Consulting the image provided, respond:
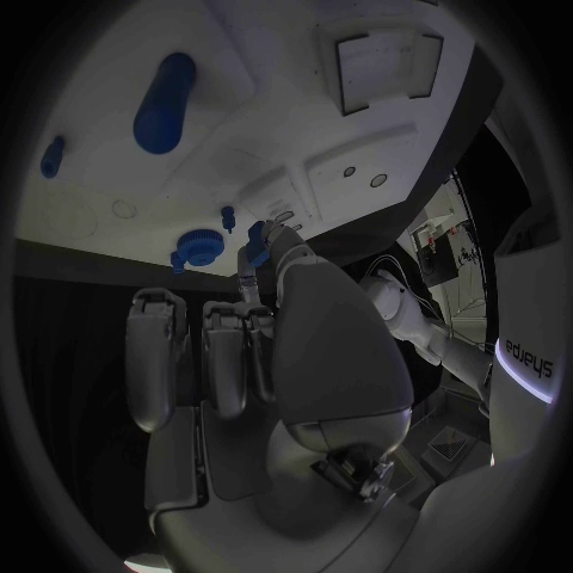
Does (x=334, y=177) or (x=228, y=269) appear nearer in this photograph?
(x=334, y=177)

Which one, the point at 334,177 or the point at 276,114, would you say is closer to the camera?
the point at 276,114

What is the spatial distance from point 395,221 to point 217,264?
16.17 inches

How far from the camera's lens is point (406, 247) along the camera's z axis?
1.373m

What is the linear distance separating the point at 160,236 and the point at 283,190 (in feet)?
0.477

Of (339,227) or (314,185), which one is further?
(339,227)

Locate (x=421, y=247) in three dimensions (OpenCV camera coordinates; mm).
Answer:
(1493, -328, 1317)

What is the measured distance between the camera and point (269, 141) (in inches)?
3.97

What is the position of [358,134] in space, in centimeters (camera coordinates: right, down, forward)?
(6.5, -10.4, 10.5)

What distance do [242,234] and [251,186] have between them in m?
0.085

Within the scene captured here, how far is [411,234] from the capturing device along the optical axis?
1.369m

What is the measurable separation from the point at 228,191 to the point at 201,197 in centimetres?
2.6

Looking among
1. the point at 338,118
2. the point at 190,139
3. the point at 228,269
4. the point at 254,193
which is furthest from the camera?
the point at 228,269

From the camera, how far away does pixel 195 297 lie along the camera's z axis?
2.352ft

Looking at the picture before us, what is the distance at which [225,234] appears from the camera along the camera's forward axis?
0.659 ft

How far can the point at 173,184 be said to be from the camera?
10.2cm

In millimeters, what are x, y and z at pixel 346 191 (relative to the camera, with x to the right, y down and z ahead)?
(76, -89, 168)

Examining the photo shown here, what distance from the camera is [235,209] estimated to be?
162 millimetres

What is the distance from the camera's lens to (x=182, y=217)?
0.141 m

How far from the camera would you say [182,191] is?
112 mm

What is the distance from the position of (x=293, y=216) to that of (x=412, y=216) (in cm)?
34.8

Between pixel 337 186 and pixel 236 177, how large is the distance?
10.6 centimetres

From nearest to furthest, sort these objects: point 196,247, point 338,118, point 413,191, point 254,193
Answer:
point 338,118 → point 254,193 → point 196,247 → point 413,191
